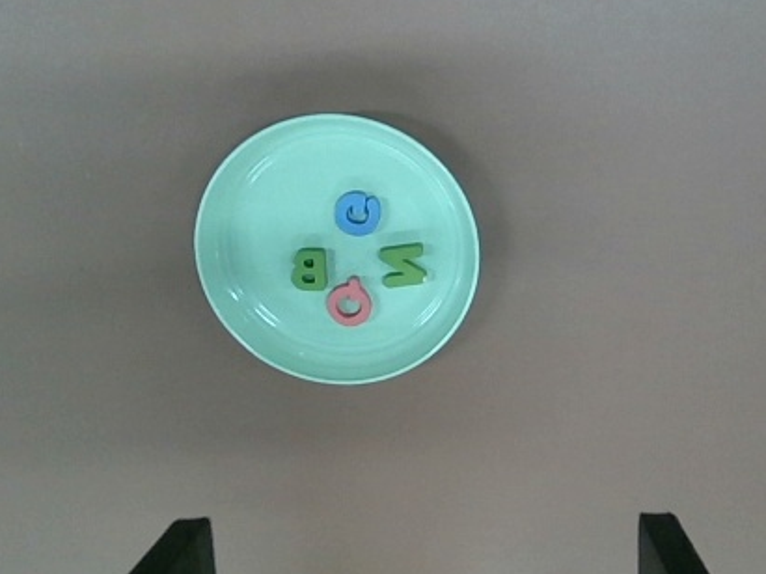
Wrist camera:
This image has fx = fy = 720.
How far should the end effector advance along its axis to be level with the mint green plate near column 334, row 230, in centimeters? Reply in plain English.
The gripper's remaining advance to be level with the mint green plate near column 334, row 230 is 36.6 centimeters.
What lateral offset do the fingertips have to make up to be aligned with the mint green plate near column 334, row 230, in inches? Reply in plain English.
The off-center distance of the mint green plate near column 334, row 230 from the gripper centerline is 3.4 inches to the left.
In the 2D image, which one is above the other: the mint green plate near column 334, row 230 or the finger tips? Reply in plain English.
The mint green plate near column 334, row 230 appears above the finger tips in the 2D image.
